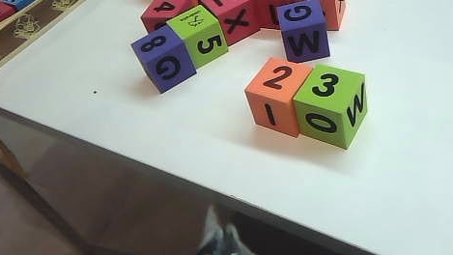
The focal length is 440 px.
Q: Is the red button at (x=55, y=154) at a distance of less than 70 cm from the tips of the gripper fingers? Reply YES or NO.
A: This photo doesn't show any red button.
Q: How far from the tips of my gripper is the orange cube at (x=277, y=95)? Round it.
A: ~31 cm.
